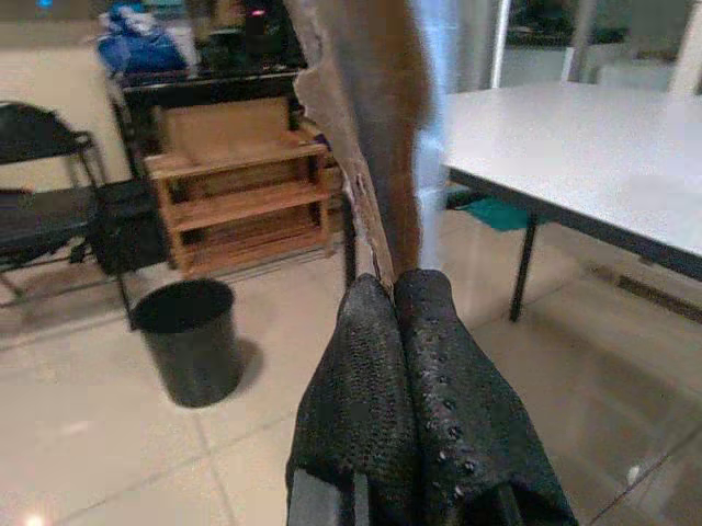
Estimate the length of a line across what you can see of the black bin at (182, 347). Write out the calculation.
Actual size ≈ 18.6 cm
Edges: (154, 361), (233, 323)
Apparent size = √((233 - 154)² + (361 - 323)²) = 88 px
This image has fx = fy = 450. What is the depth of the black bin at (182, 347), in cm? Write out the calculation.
Depth = focal length · actual size / apparent size = 450 · 18.6 / 88 = 95.1 cm
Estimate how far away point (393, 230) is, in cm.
9.6
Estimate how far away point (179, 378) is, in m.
0.99
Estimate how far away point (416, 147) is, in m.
0.09
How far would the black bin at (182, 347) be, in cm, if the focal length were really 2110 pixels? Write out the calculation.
Depth = focal length · actual size / apparent size = 2110 · 18.6 / 88 = 446.0 cm
